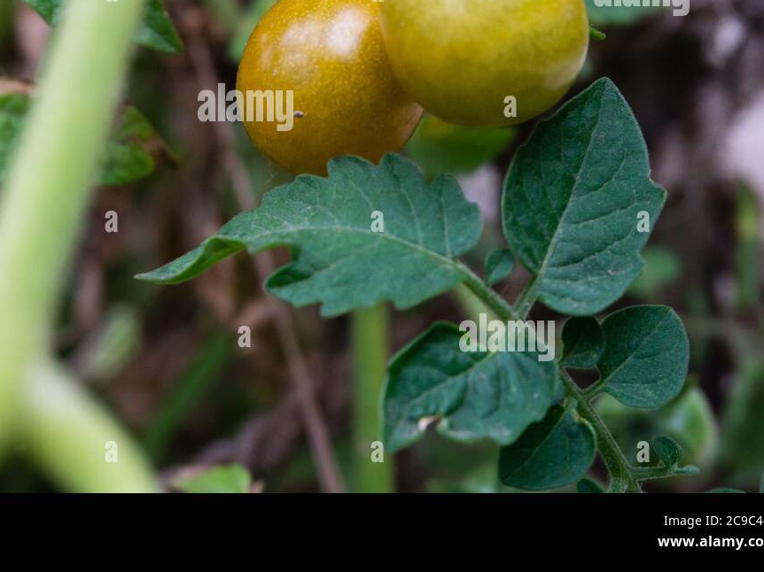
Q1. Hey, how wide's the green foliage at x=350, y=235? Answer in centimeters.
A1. 1.7 cm

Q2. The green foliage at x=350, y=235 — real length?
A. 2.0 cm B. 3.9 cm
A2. B

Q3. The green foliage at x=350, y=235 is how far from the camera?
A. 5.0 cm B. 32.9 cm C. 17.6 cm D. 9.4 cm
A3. C

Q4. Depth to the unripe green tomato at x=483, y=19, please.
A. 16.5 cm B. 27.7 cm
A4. A

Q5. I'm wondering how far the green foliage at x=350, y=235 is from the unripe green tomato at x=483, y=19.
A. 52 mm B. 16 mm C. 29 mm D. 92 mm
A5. C

